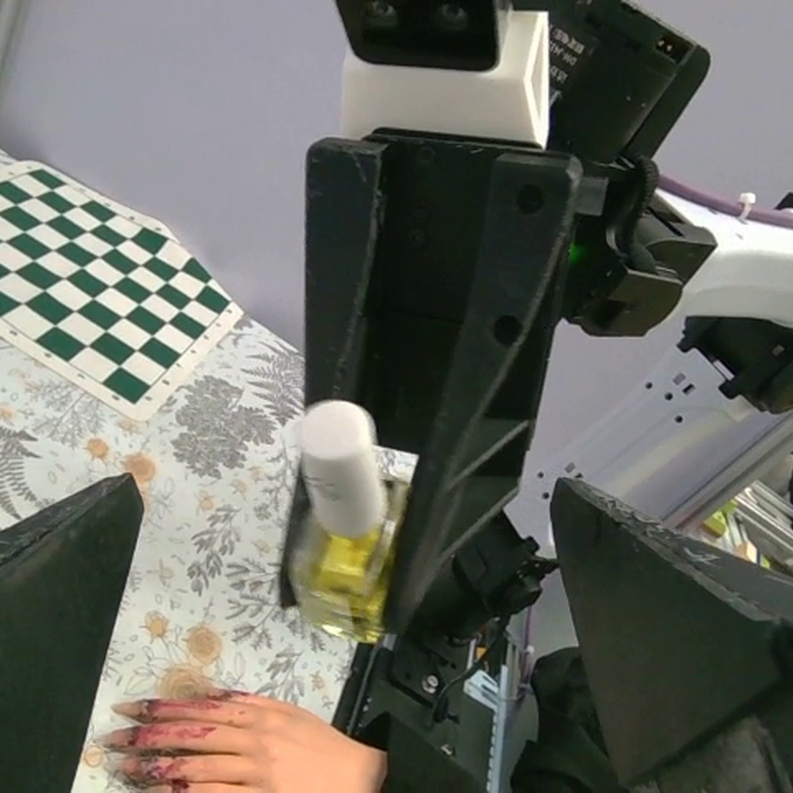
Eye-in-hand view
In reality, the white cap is 0.016 m wide.
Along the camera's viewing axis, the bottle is 0.162 m out.
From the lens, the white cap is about 0.142 m away.
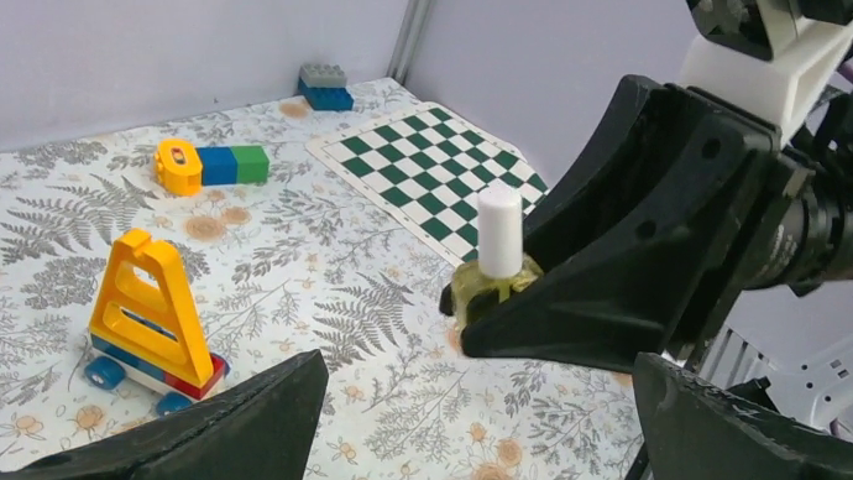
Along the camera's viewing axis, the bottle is 0.194 m out.
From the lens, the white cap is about 0.178 m away.
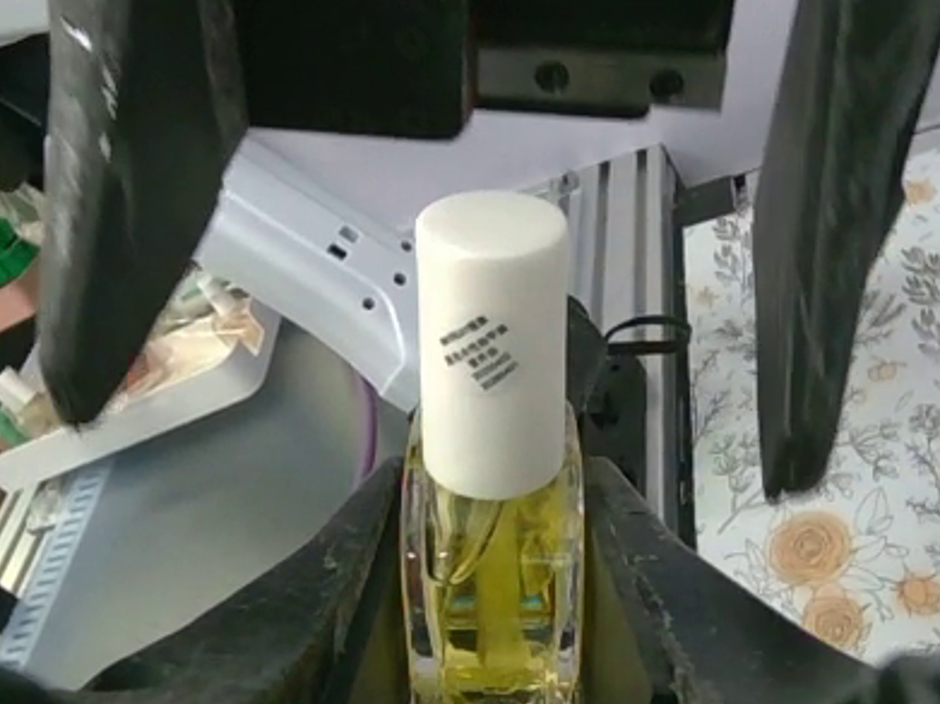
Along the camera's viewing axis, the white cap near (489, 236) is 0.102 m out.
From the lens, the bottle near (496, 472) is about 0.111 m away.
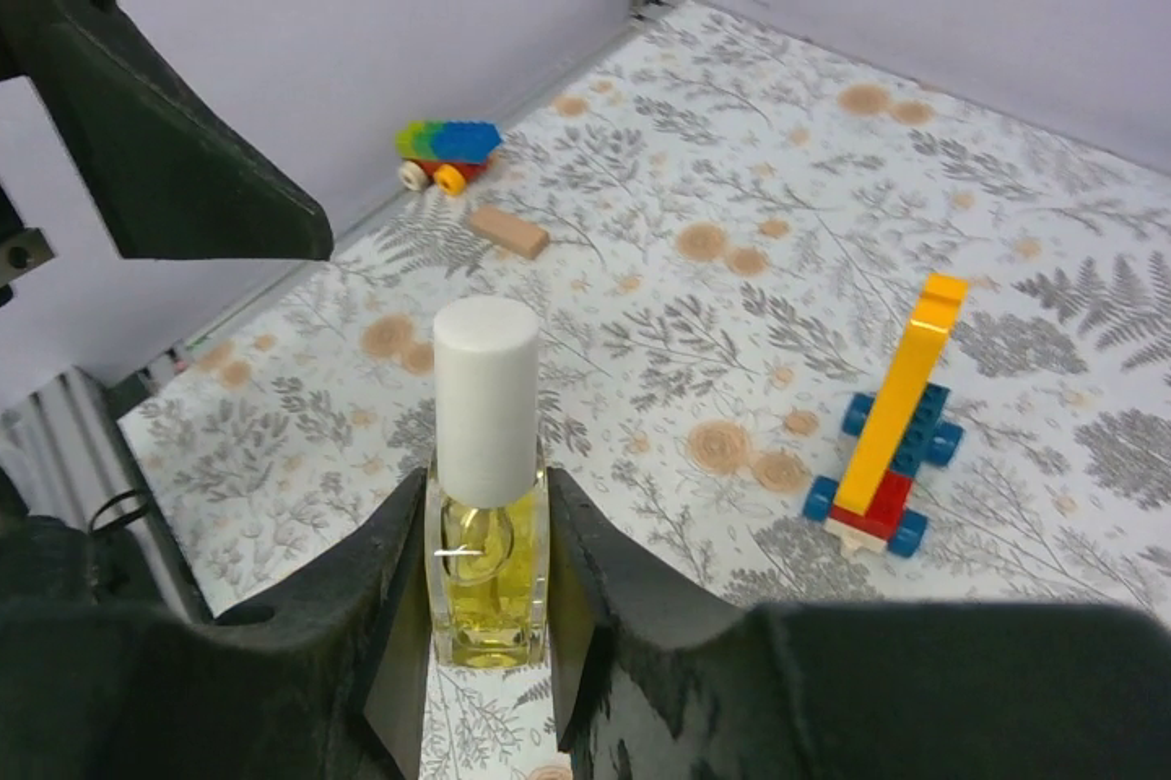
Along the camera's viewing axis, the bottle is 0.110 m out.
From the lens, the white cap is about 0.099 m away.
